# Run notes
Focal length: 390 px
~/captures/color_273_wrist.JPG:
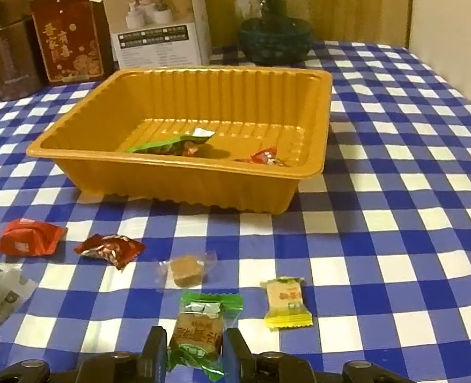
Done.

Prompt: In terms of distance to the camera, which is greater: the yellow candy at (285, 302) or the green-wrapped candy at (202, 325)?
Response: the yellow candy

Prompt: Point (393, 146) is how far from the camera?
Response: 0.440 m

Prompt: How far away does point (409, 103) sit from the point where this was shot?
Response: 0.531 m

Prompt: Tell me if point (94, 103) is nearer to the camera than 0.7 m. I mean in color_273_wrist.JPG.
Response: yep

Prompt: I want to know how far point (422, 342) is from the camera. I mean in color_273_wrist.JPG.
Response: 0.240 m

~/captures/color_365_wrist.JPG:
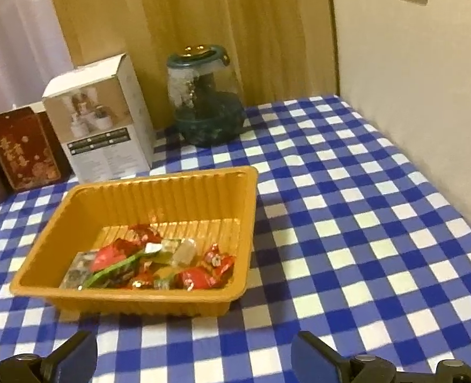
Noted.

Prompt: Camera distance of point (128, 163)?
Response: 0.677 m

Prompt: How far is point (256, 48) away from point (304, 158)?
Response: 0.262 m

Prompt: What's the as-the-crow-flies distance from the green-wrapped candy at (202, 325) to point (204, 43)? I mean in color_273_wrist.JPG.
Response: 0.580 m

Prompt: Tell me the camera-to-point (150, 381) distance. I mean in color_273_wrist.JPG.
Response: 0.085 m

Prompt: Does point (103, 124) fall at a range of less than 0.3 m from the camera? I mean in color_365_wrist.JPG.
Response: nope

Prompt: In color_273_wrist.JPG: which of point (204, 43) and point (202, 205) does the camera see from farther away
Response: point (204, 43)

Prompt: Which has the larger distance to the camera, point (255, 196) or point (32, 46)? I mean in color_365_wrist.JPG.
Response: point (32, 46)

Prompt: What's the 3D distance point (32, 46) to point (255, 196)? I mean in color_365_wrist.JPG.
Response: 1.438 m

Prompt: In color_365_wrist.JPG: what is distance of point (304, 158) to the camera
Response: 0.644 m

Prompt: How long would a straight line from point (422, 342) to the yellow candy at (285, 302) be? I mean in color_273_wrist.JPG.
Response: 0.102 m

